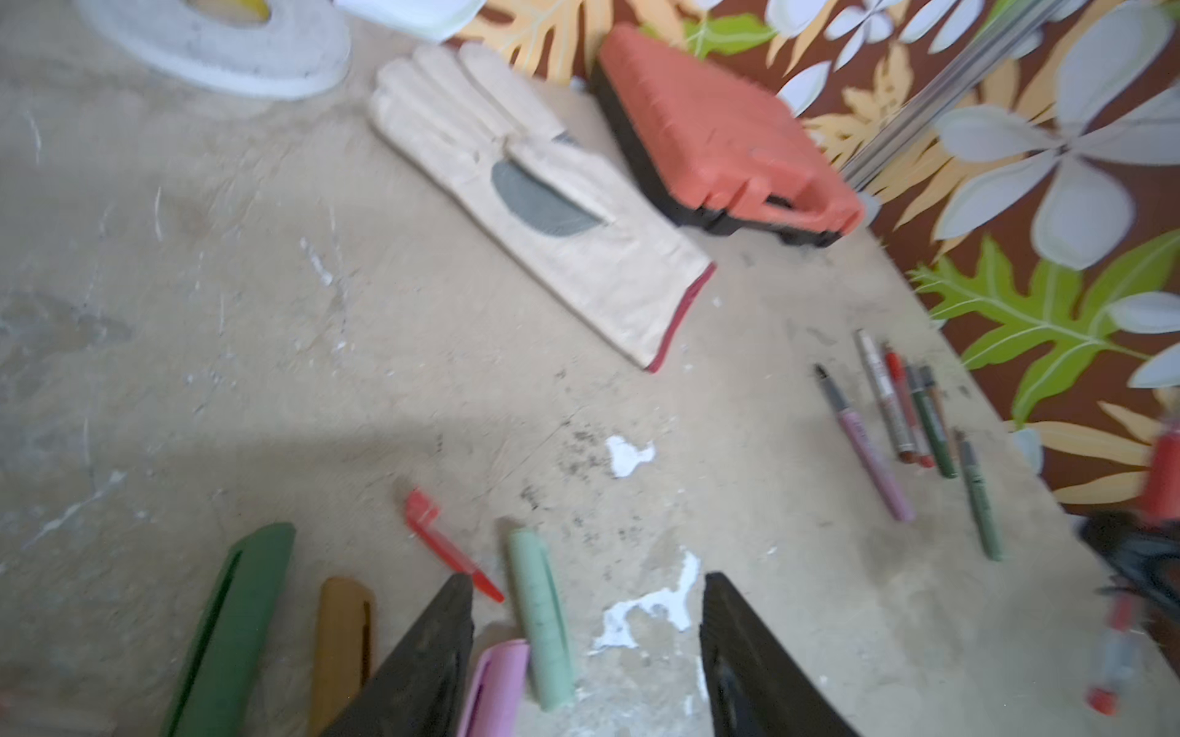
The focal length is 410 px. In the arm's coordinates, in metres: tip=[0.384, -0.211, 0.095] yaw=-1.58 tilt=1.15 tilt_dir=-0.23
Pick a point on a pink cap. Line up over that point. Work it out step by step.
Pink cap: pixel (498, 682)
Where the gripper would land: (491, 630)
Gap right in the image ≈ 0.002 m
Gap up in the image ≈ -0.015 m
Image right, in the arm's axes = (cos(yaw), sin(yaw)) = (cos(-1.58), sin(-1.58)) = (-0.009, -1.000)
Image up, in the arm's axes = (-sin(yaw), cos(yaw)) = (1.000, -0.009)
Move = gap right * image right + gap up * image up = 0.002 * (-0.009, -1.000) + (-0.015) * (1.000, -0.009) = (-0.015, -0.002) m
New position = tip + move = (0.384, -0.211) + (-0.015, -0.002) = (0.369, -0.213) m
Length of the move = sqrt((-0.015)^2 + (-0.002)^2) = 0.015 m
Lined up before moving (within 0.02 m)? 0.015 < 0.02, so yes
